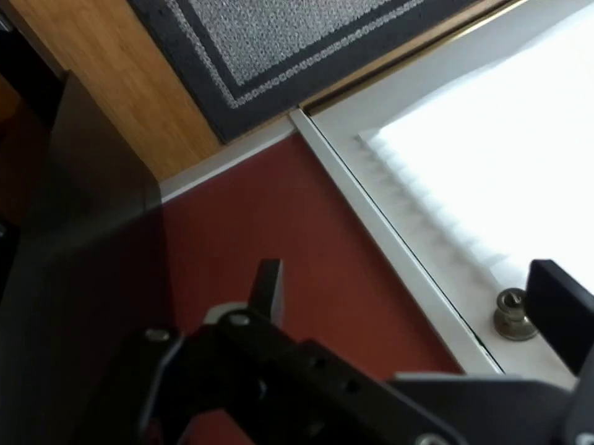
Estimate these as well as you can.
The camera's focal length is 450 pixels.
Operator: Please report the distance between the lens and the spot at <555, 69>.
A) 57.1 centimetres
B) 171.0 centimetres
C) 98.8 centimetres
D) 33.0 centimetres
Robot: C) 98.8 centimetres
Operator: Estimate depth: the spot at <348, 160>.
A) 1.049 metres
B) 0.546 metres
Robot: A) 1.049 metres
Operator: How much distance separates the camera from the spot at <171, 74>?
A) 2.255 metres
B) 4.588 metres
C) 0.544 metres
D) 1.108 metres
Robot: D) 1.108 metres
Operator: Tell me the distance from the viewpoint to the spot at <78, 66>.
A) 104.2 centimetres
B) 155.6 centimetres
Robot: A) 104.2 centimetres
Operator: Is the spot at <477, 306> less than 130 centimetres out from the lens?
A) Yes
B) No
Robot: A) Yes
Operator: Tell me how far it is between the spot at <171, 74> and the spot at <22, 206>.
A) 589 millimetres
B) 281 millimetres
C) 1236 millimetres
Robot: A) 589 millimetres
